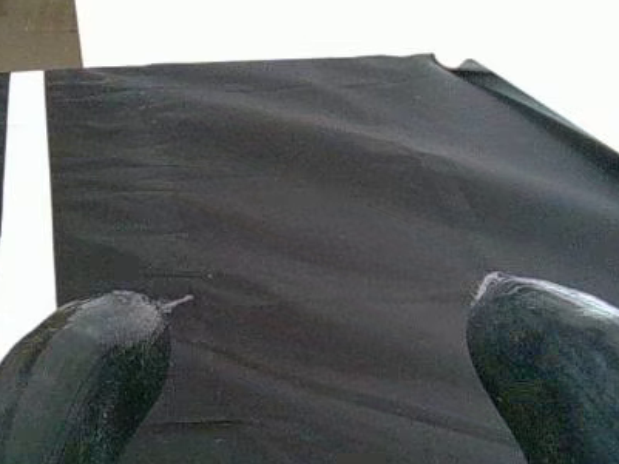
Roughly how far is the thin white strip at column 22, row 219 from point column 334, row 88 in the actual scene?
26.6 centimetres

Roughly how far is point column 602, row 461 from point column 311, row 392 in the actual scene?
17.8 centimetres

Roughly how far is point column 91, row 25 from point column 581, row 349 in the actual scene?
50.9 centimetres

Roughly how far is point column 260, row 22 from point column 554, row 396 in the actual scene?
49.7 centimetres

